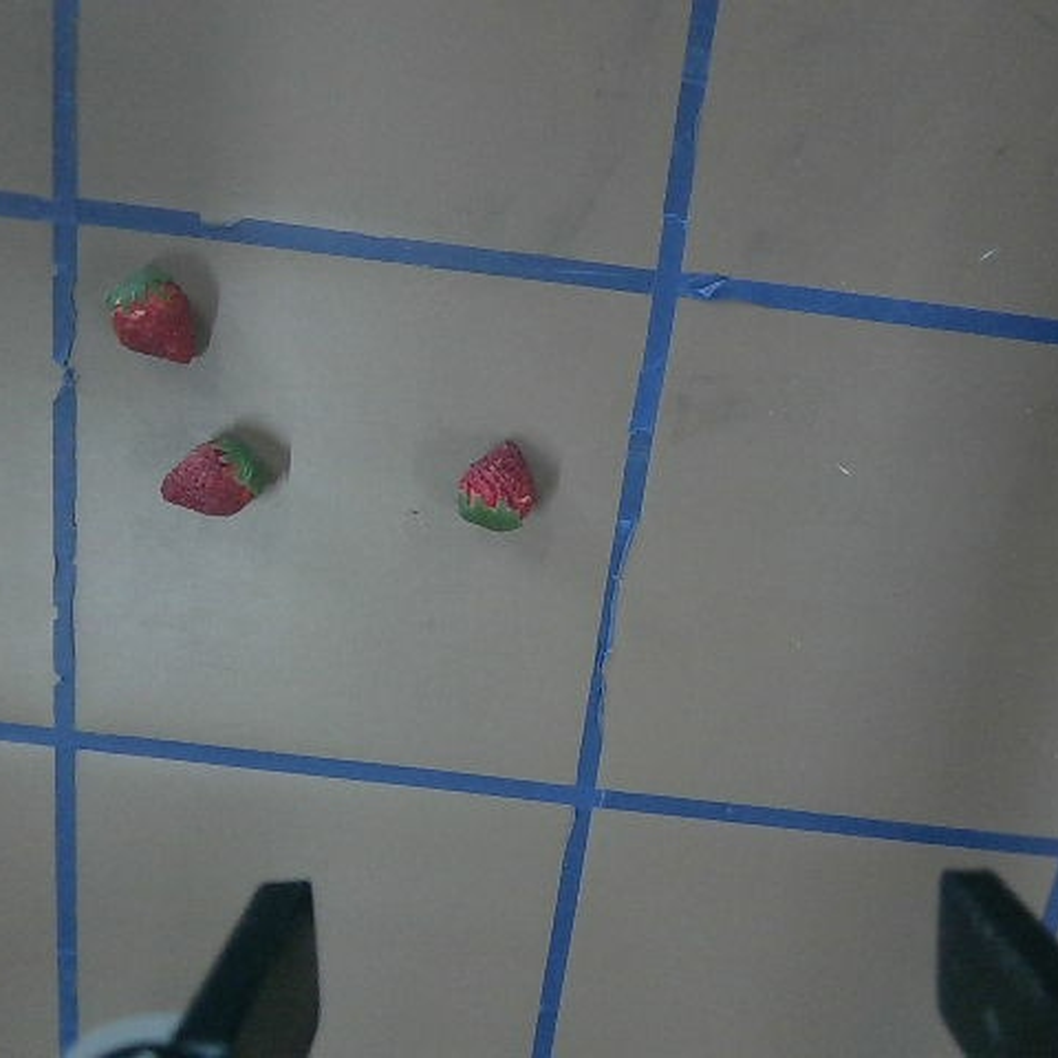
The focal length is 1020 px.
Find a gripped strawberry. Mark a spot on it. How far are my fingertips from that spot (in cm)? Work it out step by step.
Where the fingertips would meet: pixel (620, 901), depth ≈ 16.0 cm
Gripped strawberry: pixel (150, 307), depth ≈ 39.0 cm
Ahead = object depth − fingertip depth = 39.0 − 16.0 = 23.0 cm
Right of the fingertips ≈ -16.1 cm
Down from the fingertips ≈ -14.4 cm
Straight-line distance = √(ahead² + right² + down²) = √(23.0² + (-16.1)² + (-14.4)²) = 31.6 cm
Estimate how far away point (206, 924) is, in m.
0.498
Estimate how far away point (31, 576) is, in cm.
44.8
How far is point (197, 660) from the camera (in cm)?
45.9
